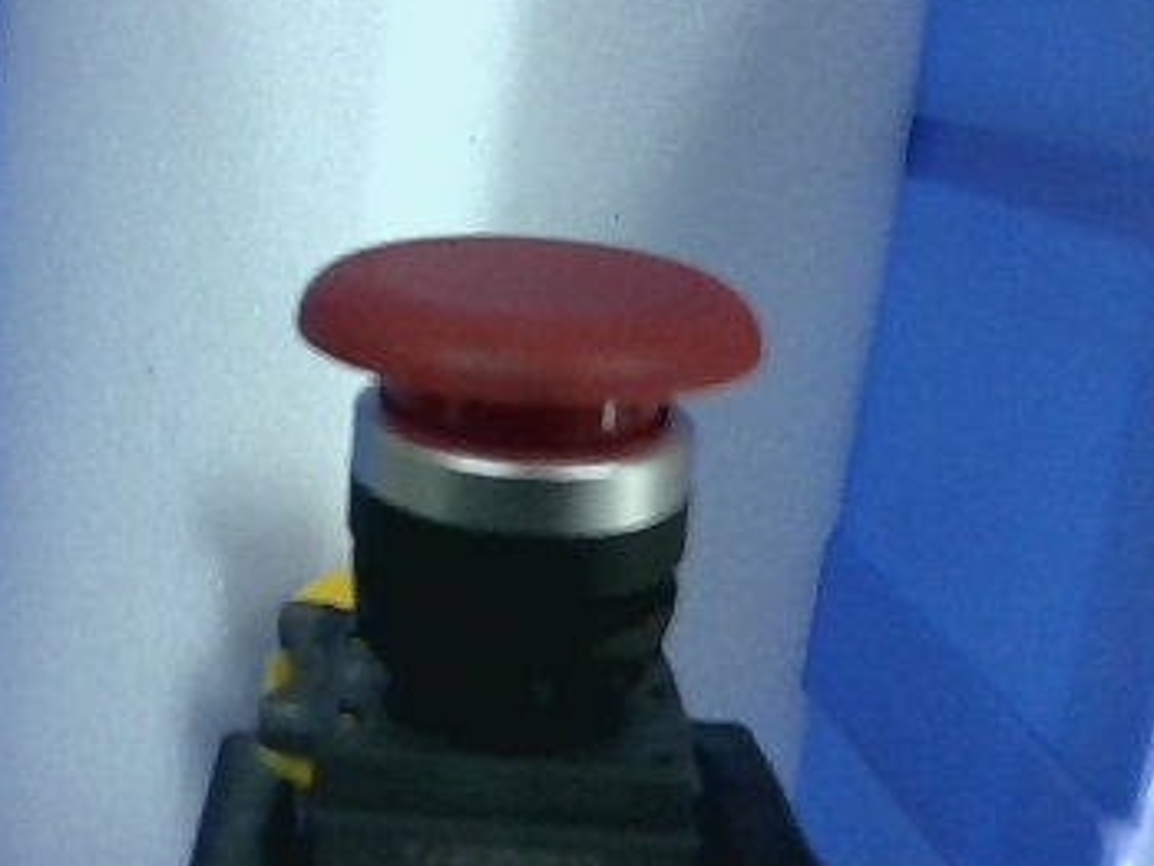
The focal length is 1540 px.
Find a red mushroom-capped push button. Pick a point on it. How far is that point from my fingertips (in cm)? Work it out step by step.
Where the fingertips would meet: pixel (480, 821), depth ~ 16.0 cm
Red mushroom-capped push button: pixel (510, 342), depth ~ 12.8 cm
Forward = object depth - fingertip depth = 12.8 - 16.0 = -3.2 cm
Right of the fingertips ~ 0.0 cm
Down from the fingertips ~ -5.1 cm
Distance = sqrt(forward**2 + right**2 + down**2) = sqrt((-3.2)**2 + 0.0**2 + (-5.1)**2) = 6.0 cm
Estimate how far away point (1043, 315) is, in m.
0.244
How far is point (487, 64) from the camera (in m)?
0.291
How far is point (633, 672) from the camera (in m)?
0.140
